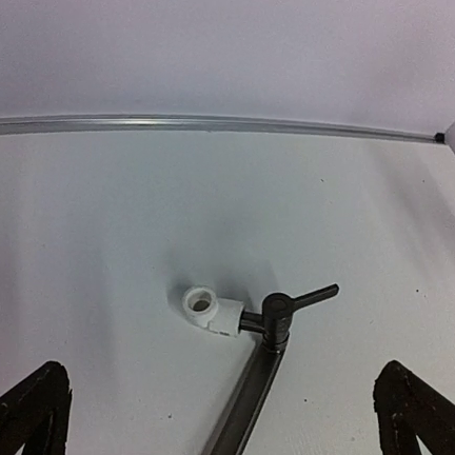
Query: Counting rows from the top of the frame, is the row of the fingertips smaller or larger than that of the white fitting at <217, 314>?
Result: larger
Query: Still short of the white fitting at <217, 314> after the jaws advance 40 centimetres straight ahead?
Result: no
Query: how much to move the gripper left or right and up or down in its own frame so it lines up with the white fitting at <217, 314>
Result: left 0.9 centimetres, then down 15.9 centimetres
